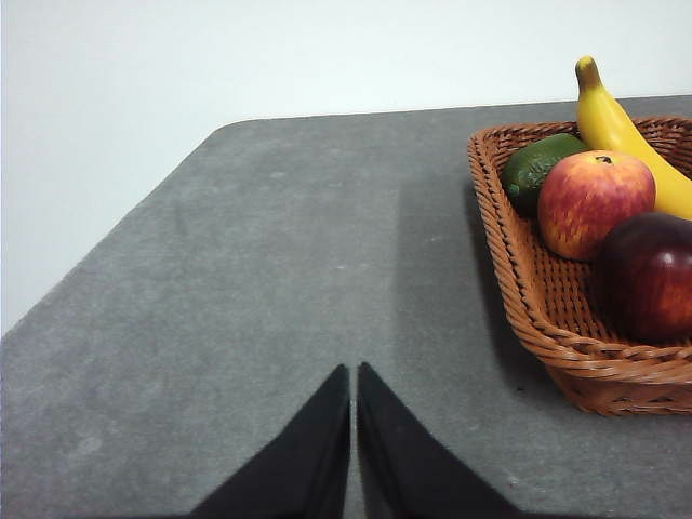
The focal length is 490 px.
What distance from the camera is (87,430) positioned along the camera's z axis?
0.867 ft

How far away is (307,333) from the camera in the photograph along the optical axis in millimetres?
316

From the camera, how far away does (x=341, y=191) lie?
19.51 inches

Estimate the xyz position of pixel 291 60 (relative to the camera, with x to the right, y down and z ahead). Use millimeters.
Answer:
(-88, -281, 690)

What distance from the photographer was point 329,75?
2.282 feet

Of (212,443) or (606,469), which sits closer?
(606,469)

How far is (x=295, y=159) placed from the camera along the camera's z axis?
592mm

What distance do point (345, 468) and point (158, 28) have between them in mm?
736

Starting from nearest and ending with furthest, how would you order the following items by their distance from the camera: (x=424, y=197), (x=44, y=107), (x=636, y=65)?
(x=424, y=197), (x=636, y=65), (x=44, y=107)

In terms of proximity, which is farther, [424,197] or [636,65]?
[636,65]

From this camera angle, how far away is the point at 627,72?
2.172 feet

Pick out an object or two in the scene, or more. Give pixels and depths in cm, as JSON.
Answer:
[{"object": "brown wicker basket", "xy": [530, 281], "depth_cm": 25.0}, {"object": "green fruit", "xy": [540, 167], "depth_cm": 36.7}, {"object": "plum", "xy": [651, 276], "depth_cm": 24.5}, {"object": "red-orange apple-like fruit", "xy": [594, 201], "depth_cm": 30.4}]

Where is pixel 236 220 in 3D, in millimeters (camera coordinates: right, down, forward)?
(-111, -38, 460)

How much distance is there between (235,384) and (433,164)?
1.125 feet

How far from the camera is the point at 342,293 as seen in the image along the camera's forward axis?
1.148 feet

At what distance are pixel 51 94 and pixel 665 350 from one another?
32.81 inches

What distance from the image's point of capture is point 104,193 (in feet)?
2.640

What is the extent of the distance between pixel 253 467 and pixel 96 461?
215mm
